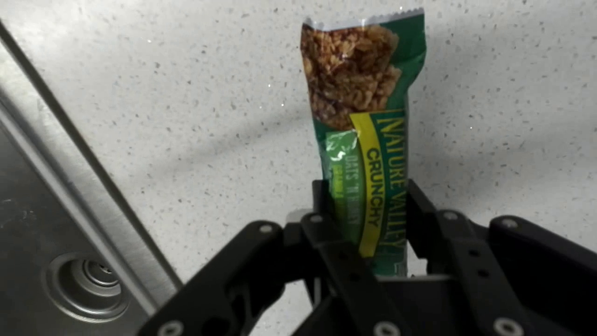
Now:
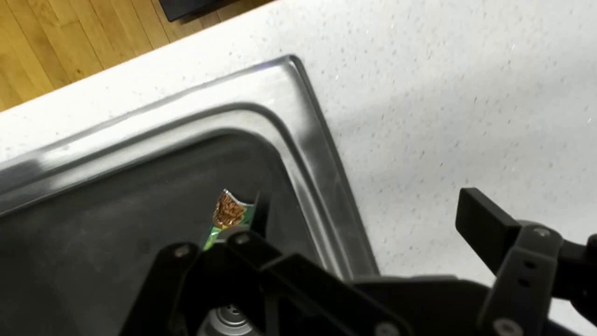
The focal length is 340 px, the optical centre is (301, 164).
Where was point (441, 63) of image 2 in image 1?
out of view
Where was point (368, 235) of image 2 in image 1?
[117, 185]
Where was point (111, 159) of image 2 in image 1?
out of view
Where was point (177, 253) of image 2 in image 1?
on the gripper
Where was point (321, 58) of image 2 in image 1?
out of view
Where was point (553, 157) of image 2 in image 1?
hidden
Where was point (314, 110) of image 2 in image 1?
out of view
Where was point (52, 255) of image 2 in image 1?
out of view
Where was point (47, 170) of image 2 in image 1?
out of view
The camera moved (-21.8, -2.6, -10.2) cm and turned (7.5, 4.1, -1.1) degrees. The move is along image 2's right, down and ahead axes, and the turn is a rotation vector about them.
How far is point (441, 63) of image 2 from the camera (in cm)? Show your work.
Same point in image 1: out of view, so can't triangulate
Depth by eye ~ 29.6 cm
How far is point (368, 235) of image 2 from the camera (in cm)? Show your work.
Same point in image 1: (117, 185)
Lens distortion: small
Without the rotation = (117, 185) rotated by (-7.5, -4.1, 1.1) degrees = (80, 228)
Disparity in x = 80 - 368 = -288 px
Pixels from centre = 80 - 301 = -221 px
Depth = (focal length * move right - pixels from centre * move ahead) / disparity = (340 * (-21.8) - (-221) * (-10.2)) / (-288) = (-7412 - 2254.2) / (-288) = -9666.2 / (-288) = 33.6 cm
